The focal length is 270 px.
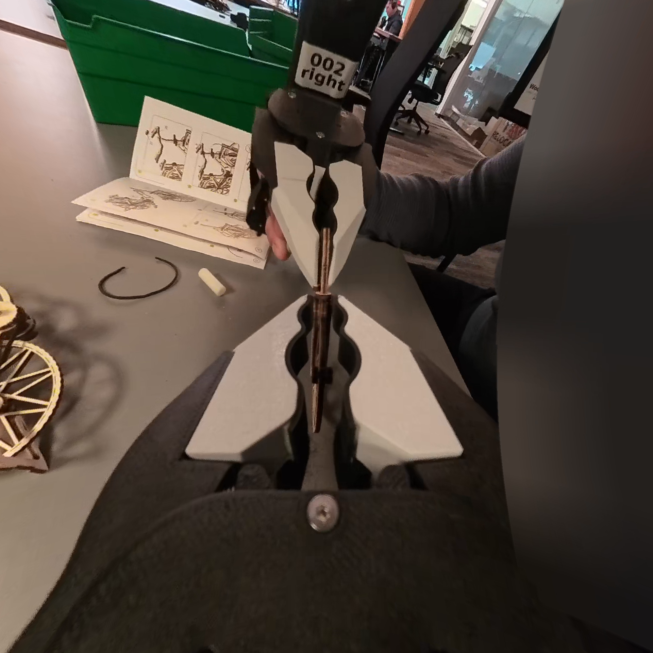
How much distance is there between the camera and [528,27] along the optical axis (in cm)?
406.3

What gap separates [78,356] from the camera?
0.559ft

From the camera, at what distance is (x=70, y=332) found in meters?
0.178

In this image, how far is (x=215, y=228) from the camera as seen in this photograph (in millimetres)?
266

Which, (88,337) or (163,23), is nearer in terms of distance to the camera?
(88,337)

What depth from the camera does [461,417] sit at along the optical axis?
0.238 feet

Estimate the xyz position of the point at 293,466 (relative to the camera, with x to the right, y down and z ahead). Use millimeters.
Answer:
(-20, 85, 166)

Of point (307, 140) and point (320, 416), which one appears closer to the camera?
point (320, 416)

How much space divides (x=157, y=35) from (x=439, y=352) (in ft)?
1.539

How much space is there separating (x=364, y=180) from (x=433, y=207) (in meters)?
0.225

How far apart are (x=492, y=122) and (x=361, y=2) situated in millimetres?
6097

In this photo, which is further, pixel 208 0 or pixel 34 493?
pixel 208 0

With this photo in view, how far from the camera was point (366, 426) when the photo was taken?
70 millimetres

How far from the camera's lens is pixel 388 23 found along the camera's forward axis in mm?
4013

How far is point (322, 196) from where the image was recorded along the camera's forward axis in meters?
0.195

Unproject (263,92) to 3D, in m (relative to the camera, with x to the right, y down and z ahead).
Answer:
(-0.093, -0.346, 0.405)

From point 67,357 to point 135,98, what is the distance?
0.365 metres
